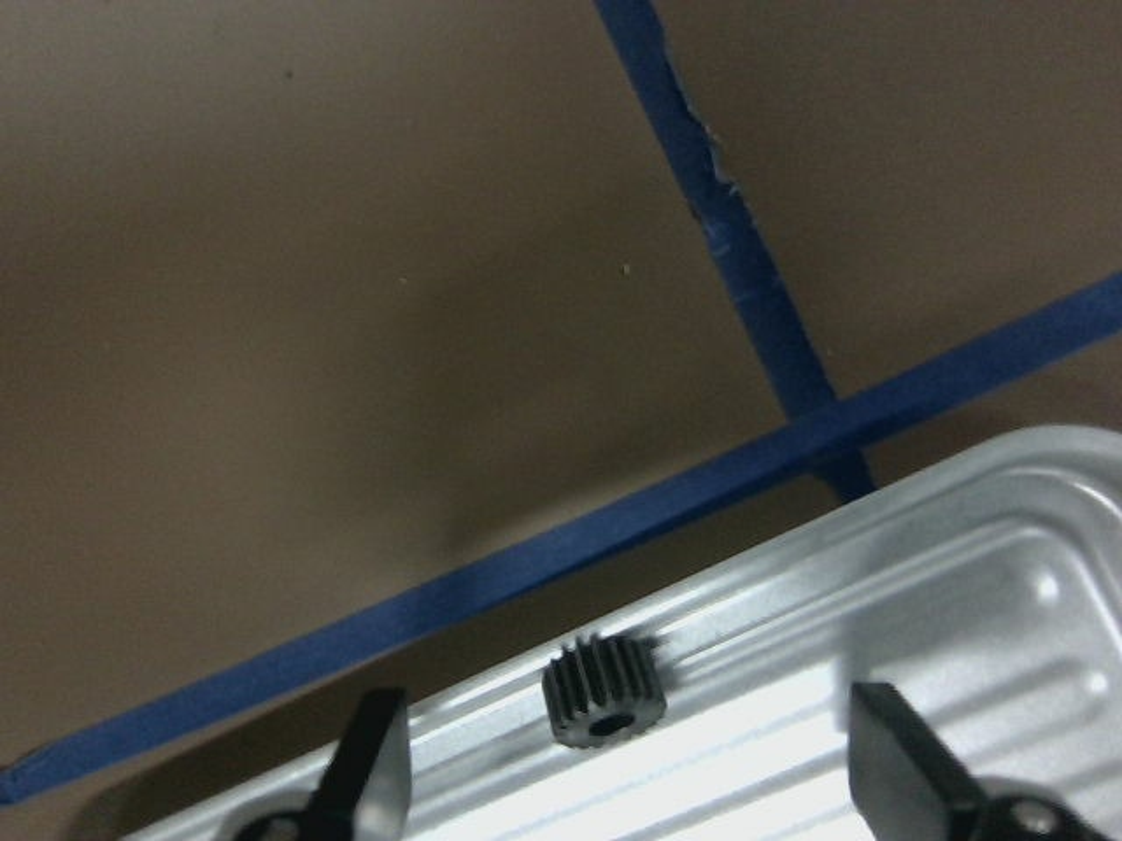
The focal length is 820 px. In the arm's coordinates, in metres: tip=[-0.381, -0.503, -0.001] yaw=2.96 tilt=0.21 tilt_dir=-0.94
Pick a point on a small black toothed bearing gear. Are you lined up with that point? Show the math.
Small black toothed bearing gear: pixel (602, 687)
Going straight down, the gripper lands at: (624, 713)
Gap right in the image ≈ -0.002 m
Gap up in the image ≈ 0.008 m
Image right, in the arm's axes = (cos(yaw), sin(yaw)) = (cos(2.96), sin(2.96)) = (-0.984, 0.181)
Image up, in the arm's axes = (-sin(yaw), cos(yaw)) = (-0.181, -0.984)
Move = gap right × image right + gap up × image up = -0.002 × (-0.984, 0.181) + 0.008 × (-0.181, -0.984) = (0.001, -0.008) m
New position = tip + move = (-0.381, -0.503) + (0.001, -0.008) = (-0.380, -0.511) m
Length of the move = √(0.001² + (-0.008)²) = 0.008 m
Lined up (within 0.02 m)? 0.008 < 0.02, so yes
